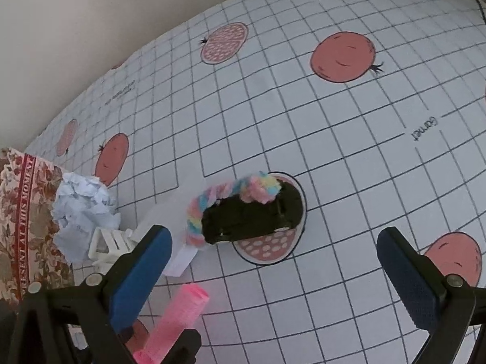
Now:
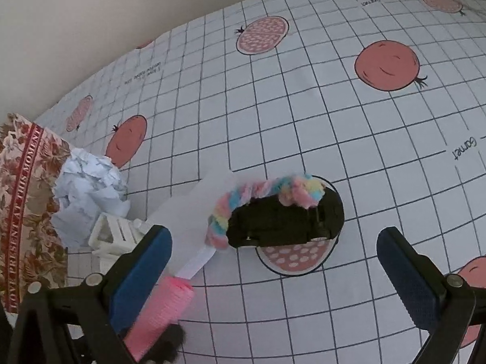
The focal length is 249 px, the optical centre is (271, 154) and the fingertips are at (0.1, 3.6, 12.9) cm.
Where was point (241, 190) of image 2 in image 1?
[208, 193]
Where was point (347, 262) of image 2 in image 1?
[314, 249]
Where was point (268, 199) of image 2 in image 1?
[232, 199]
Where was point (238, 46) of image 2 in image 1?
[203, 57]
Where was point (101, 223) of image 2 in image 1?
[97, 236]
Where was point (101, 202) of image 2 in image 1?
[95, 218]
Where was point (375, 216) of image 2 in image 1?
[337, 203]
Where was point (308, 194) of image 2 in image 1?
[264, 190]
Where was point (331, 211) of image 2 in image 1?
[291, 203]
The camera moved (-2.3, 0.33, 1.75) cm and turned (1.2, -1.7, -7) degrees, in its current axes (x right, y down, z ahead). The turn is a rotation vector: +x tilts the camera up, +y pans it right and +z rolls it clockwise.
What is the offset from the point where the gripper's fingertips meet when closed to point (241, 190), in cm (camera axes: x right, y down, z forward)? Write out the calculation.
In image 1: (208, 193)
Lens distortion: too large to triangulate
Depth ~ 14.1 cm
Right of the camera = (x - centre x) * depth / focal length = (241 - 271) * 14.1 / 249 = -1.7 cm
Down from the camera = (y - centre y) * depth / focal length = (190 - 154) * 14.1 / 249 = 2.0 cm
From the fingertips = (right, down, depth) - fingertips = (-1.7, 2.0, 14.1) - (0.1, 3.6, 12.9) = (-1.8, -1.6, 1.2) cm
Between the fingers? no
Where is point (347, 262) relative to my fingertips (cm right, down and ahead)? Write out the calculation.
In image 1: (314, 249)
Lens distortion: too large to triangulate
Depth ~ 14.9 cm
Right of the camera ~ 5.0 cm
Down from the camera ~ 7.3 cm
From the fingertips = (right, down, depth) - fingertips = (5.0, 7.3, 14.9) - (0.1, 3.6, 12.9) = (4.9, 3.7, 2.0) cm
Between the fingers? no
